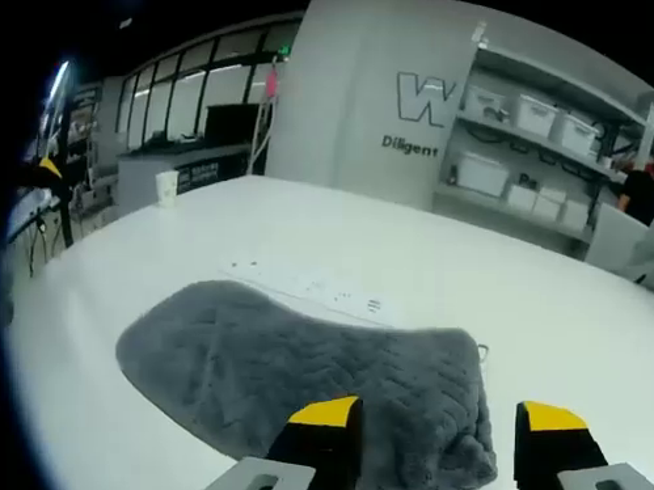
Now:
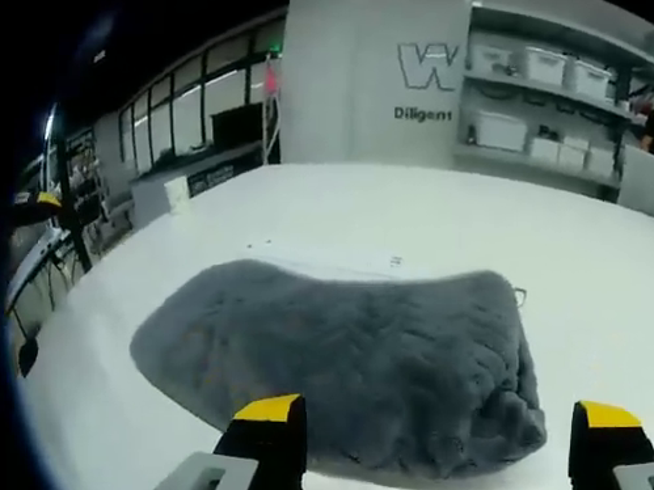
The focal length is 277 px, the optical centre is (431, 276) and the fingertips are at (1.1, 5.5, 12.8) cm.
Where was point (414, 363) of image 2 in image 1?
[392, 406]
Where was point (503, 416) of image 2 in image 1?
[463, 454]
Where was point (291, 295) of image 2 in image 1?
[280, 327]
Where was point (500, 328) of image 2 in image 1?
[464, 383]
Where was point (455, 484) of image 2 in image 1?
out of view
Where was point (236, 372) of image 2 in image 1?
[228, 395]
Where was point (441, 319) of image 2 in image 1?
[416, 370]
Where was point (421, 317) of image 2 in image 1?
[399, 366]
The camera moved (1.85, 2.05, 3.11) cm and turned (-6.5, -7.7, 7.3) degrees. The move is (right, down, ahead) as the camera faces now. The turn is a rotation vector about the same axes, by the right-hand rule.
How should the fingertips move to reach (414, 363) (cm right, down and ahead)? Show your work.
Match in image 1: (392, 406)
Lens distortion: small
Corrected for the turn = (392, 406) rotated by (6.5, 7.7, -7.3) degrees = (444, 370)
Disparity in x = 444 - 414 = 30 px
Pixels from centre = 444 - 431 = 13 px
Depth = (focal length × move right - pixels from centre × move ahead) / disparity = (277 × 1.85 - 13 × 3.11) / 30 = (512.45 - 40.43) / 30 = 472.02 / 30 = 15.7 cm
Right of the camera ≈ -1.0 cm
Down from the camera ≈ 5.1 cm
From the fingertips = (right, down, depth) - fingertips = (-1.0, 5.1, 15.7) - (1.1, 5.5, 12.8) = (-2.1, -0.4, 2.9) cm
Is that point where the fingertips would close? no
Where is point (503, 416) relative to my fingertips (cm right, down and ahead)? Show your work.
Match in image 1: (463, 454)
Lens distortion: too large to triangulate
Depth by eye ≈ 13.4 cm
Right of the camera ≈ 4.0 cm
Down from the camera ≈ 7.7 cm
From the fingertips = (right, down, depth) - fingertips = (4.0, 7.7, 13.4) - (1.1, 5.5, 12.8) = (2.9, 2.2, 0.6) cm
Is that point where the fingertips would close? no
